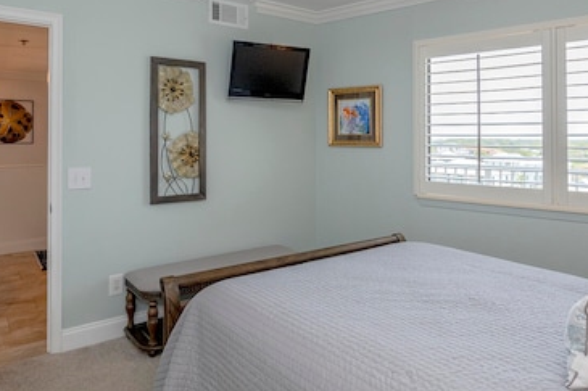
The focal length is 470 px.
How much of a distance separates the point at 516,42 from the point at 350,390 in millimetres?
2738

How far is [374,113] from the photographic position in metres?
3.80

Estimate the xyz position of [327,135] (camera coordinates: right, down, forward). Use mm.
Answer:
(286, -521, 4131)

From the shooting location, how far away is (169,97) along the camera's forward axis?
10.8 ft

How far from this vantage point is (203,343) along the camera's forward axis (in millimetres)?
1810

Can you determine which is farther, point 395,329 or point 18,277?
point 18,277

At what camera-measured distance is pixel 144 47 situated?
3.17 meters

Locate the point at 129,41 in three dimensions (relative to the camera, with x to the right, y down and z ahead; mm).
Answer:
(-1106, -1035, 3105)

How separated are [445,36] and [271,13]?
1.38 metres

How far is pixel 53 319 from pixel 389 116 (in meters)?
2.79

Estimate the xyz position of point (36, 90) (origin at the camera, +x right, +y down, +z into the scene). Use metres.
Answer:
(-3.29, -1.33, 5.86)

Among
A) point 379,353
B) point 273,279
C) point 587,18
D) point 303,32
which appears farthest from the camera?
point 303,32

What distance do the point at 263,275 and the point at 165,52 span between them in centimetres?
198

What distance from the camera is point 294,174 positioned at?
411cm

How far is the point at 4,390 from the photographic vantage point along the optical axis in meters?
2.48

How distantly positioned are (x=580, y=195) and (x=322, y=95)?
2116 mm

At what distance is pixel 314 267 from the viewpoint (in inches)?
87.1

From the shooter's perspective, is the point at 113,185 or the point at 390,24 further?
the point at 390,24

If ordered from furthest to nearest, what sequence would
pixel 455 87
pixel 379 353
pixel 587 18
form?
pixel 455 87, pixel 587 18, pixel 379 353

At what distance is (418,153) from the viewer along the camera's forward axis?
3.58m

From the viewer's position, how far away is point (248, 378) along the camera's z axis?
1.52 m

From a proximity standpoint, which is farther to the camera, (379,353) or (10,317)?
(10,317)

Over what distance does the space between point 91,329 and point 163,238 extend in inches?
29.8
